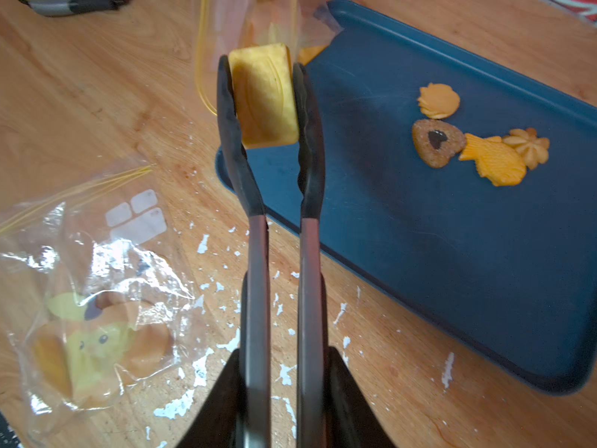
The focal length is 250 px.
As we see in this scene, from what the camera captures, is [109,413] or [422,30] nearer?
[109,413]

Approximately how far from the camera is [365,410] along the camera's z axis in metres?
0.068

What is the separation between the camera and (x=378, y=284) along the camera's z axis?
0.811 ft

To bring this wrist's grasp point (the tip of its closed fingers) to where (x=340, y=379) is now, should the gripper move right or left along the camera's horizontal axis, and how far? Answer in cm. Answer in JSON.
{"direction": "right", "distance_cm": 1.7}

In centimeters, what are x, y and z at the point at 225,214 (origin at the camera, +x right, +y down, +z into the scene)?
(-7.9, -1.0, 26.6)

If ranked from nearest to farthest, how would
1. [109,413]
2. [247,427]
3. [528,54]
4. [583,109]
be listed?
[247,427] → [109,413] → [583,109] → [528,54]

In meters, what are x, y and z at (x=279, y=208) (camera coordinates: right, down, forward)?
(-0.021, -0.016, 0.265)

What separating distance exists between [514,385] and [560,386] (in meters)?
0.033

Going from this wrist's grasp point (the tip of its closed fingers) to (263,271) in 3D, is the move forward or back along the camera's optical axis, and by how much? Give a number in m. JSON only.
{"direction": "back", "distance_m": 0.018}

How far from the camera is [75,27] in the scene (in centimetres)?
32.5

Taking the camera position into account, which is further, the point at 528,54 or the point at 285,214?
the point at 528,54

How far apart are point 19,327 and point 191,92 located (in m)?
0.297

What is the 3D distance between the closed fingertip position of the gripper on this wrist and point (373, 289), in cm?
17.2

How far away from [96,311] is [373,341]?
0.271 metres

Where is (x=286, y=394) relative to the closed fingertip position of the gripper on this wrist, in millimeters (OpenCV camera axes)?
(-7, 95, 133)

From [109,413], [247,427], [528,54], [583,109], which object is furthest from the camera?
[528,54]

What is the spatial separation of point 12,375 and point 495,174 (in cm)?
50.7

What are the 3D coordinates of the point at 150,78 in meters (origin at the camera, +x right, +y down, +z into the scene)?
(-0.188, -0.172, 0.305)

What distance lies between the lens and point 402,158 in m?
0.274

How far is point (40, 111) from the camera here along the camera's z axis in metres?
0.295

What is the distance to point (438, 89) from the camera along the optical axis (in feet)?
0.907

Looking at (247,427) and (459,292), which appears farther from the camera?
(459,292)

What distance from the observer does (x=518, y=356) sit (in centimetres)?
23.4

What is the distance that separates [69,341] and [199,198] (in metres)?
0.178

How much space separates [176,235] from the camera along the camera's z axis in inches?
10.31

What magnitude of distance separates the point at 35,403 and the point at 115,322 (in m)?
0.076

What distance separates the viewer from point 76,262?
253 mm
